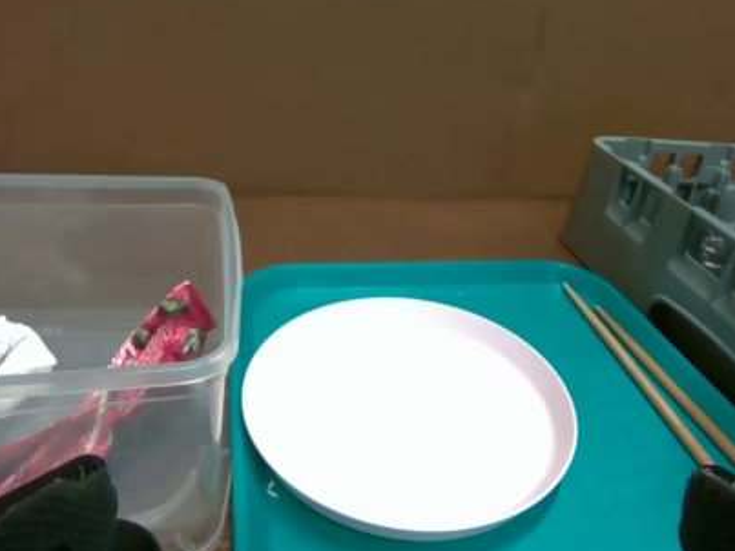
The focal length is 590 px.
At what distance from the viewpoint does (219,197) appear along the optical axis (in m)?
0.336

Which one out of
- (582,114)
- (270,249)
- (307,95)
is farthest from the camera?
(582,114)

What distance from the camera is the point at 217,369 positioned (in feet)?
0.702

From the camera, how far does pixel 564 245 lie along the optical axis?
1.887ft

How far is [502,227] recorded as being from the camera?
59.6 centimetres

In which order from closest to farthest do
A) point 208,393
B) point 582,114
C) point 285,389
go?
point 208,393, point 285,389, point 582,114

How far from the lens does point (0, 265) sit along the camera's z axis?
1.179ft

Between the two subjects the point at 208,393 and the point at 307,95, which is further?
the point at 307,95

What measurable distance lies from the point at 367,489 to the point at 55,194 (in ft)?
0.779

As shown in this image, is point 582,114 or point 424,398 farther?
point 582,114

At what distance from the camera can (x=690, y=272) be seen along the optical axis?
1.360ft

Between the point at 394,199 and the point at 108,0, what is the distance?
313mm

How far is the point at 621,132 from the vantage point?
25.59 inches

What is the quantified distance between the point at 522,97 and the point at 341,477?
17.99 inches

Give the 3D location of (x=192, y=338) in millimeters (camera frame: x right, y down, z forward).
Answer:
(-88, 32, 306)

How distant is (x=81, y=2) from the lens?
505 mm

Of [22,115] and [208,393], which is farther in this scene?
[22,115]

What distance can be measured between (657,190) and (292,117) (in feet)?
1.107

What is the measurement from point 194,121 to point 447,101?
248 millimetres

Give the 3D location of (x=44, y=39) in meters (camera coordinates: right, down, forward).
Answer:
(-0.273, -0.200, 0.516)

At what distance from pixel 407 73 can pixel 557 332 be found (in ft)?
0.973

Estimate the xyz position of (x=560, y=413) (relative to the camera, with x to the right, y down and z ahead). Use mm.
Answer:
(110, 78, 330)

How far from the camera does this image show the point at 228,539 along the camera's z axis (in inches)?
10.57
